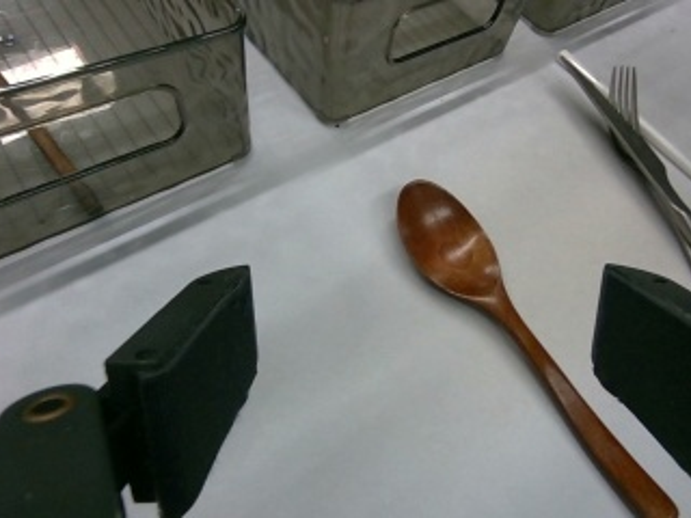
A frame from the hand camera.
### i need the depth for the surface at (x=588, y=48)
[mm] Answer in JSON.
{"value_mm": 330}

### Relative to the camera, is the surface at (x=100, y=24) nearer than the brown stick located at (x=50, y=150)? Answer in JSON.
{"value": false}

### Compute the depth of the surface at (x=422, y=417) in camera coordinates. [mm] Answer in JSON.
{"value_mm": 195}

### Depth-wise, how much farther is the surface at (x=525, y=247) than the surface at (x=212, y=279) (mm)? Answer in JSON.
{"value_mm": 146}

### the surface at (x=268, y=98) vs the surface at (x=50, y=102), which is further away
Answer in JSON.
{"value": "surface at (x=268, y=98)"}

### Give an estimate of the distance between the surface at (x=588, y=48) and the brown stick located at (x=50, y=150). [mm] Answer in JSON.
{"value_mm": 349}

